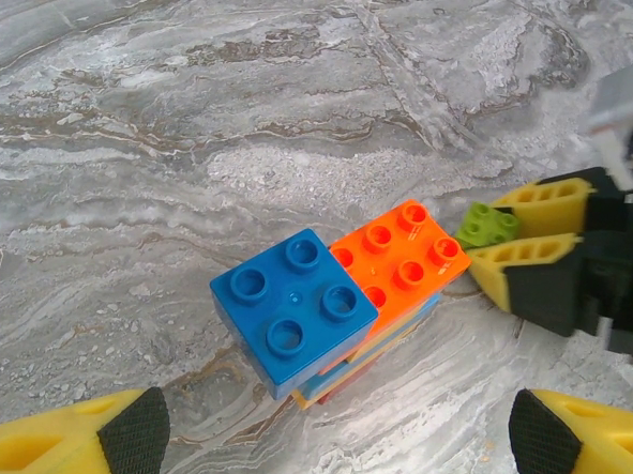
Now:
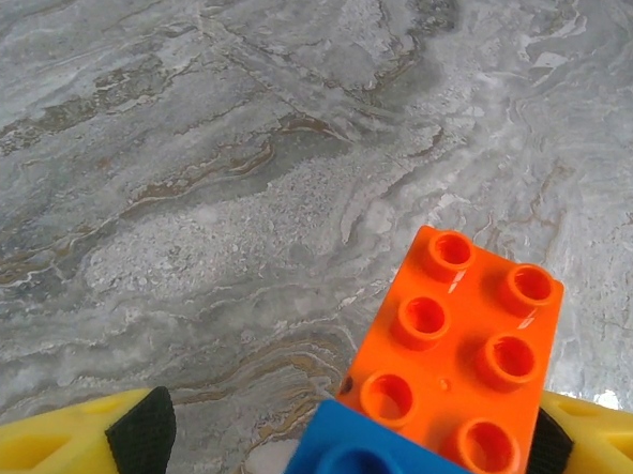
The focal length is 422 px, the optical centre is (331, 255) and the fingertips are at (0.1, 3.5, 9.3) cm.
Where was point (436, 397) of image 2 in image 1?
[365, 272]
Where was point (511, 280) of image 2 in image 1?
[437, 241]
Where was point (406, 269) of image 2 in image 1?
[386, 214]
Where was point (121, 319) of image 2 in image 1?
[219, 202]
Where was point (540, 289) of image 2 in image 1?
[452, 252]
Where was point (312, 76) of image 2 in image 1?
[428, 86]
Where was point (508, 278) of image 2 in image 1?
[436, 240]
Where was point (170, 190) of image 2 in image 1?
[285, 132]
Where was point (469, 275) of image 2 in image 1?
[421, 233]
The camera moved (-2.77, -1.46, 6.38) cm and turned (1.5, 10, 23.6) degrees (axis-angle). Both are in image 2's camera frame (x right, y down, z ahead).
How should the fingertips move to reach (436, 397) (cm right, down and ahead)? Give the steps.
In image 1: (365, 272)
Lens distortion: small
Corrected for the turn = (365, 272) rotated by (-1.5, -10, -23.6) degrees = (299, 283)
Parallax in x = 299 − 436 = -137 px
Pixels from centre = 299 − 331 = -32 px
Depth = (focal length × move right − pixels from centre × move ahead) ÷ parallax = (422 × (-2.77) − (-32) × 6.38) ÷ (-137) = (-1168.94 − (-204.16)) ÷ (-137) = -964.78 ÷ (-137) = 7.0 cm
Right of the camera = (x − centre x) × depth ÷ focal length = (436 − 331) × 7.0 ÷ 422 = 1.7 cm
Down from the camera = (y − centre y) × depth ÷ focal length = (397 − 255) × 7.0 ÷ 422 = 2.4 cm
From the fingertips = (right, down, depth) − fingertips = (1.7, 2.4, 7.0) − (0.1, 3.5, 9.3) = (1.6, -1.1, -2.3) cm
Would the fingertips close on that exact spot? no
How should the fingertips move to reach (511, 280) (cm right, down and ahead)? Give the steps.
In image 1: (437, 241)
Lens distortion: small
Corrected for the turn = (437, 241) rotated by (-1.5, -10, -23.6) degrees = (351, 227)
Parallax in x = 351 − 511 = -160 px
Pixels from centre = 351 − 331 = 20 px
Depth = (focal length × move right − pixels from centre × move ahead) ÷ parallax = (422 × (-2.77) − 20 × 6.38) ÷ (-160) = (-1168.94 − 127.6) ÷ (-160) = -1296.54 ÷ (-160) = 8.1 cm
Right of the camera = (x − centre x) × depth ÷ focal length = (511 − 331) × 8.1 ÷ 422 = 3.5 cm
Down from the camera = (y − centre y) × depth ÷ focal length = (280 − 255) × 8.1 ÷ 422 = 0.5 cm
From the fingertips = (right, down, depth) − fingertips = (3.5, 0.5, 8.1) − (0.1, 3.5, 9.3) = (3.4, -3.0, -1.2) cm
Would the fingertips close on that exact spot? no
